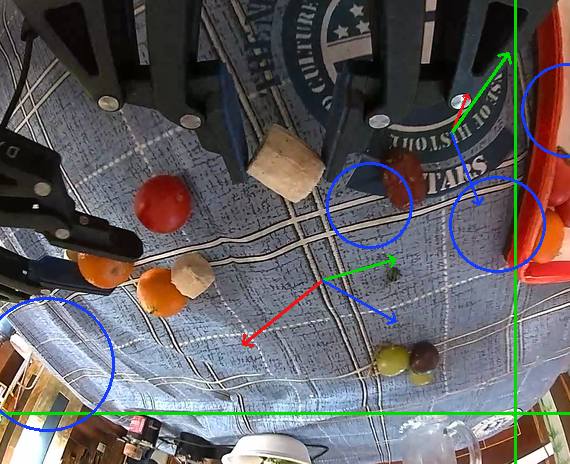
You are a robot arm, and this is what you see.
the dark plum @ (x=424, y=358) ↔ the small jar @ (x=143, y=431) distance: 47.5 centimetres
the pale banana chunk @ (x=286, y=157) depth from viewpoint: 10.5 centimetres
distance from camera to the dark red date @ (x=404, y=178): 12.3 centimetres
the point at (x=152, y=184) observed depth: 13.3 centimetres
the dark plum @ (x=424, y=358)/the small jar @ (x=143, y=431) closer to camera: the dark plum
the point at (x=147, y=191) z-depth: 13.1 centimetres
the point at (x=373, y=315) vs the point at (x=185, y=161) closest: the point at (x=185, y=161)
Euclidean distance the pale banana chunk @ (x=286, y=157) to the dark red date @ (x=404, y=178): 5.9 centimetres
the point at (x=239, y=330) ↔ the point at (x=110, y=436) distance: 358.2 centimetres
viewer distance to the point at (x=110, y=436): 209.6 centimetres
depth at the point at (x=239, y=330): 21.2 centimetres
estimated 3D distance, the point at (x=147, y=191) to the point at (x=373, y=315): 17.0 centimetres
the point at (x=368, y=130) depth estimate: 8.3 centimetres
